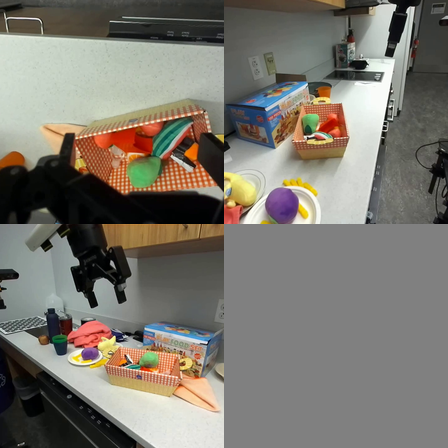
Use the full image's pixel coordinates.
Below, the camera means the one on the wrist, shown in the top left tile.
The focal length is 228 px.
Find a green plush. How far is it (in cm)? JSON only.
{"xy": [144, 172], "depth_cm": 48.5}
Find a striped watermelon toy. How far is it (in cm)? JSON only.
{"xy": [171, 136], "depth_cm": 47.7}
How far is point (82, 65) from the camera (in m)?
0.51
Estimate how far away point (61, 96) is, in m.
0.56
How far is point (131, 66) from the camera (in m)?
0.48
